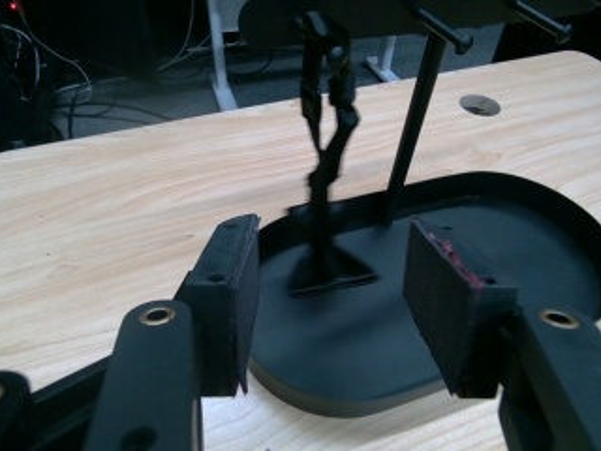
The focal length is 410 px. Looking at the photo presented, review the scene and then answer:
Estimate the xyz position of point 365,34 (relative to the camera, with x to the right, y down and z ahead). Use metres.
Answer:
(0.032, -0.095, 0.204)

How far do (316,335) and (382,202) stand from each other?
0.414ft

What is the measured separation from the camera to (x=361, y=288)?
31.1 centimetres

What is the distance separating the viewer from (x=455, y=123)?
47.1 cm

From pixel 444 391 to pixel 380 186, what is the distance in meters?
0.195

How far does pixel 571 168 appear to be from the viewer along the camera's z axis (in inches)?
16.58

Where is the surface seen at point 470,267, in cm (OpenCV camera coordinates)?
(3.2, 0.8, 7.7)

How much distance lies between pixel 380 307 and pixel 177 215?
0.189 m

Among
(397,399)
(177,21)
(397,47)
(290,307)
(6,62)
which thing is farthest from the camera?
(397,47)

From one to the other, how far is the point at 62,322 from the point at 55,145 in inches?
8.60

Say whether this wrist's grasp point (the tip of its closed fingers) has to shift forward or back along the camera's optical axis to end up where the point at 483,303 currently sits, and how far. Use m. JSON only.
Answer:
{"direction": "back", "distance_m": 0.042}

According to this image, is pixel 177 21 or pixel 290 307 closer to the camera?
pixel 290 307

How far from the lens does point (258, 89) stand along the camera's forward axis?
1.686 metres

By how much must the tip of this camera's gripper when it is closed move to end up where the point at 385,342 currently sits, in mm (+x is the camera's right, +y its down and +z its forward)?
(51, 74, 168)

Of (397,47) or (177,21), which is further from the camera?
(397,47)

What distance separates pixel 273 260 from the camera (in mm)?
325

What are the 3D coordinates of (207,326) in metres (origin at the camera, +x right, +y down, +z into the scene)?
(-0.017, 0.018, 0.073)

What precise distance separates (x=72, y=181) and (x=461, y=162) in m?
0.384

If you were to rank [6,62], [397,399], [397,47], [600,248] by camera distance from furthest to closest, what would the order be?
[397,47]
[6,62]
[600,248]
[397,399]

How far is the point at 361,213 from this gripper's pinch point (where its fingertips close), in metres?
0.238

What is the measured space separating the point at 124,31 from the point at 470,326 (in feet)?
5.019

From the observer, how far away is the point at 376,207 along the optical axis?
1.140 ft

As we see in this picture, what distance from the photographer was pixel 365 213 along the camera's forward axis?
13.69 inches

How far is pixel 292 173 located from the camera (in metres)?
0.400

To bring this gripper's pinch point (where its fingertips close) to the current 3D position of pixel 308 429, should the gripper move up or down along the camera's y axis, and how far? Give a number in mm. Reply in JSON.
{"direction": "down", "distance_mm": 114}

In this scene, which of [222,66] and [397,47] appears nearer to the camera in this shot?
[222,66]

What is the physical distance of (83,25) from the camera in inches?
55.56
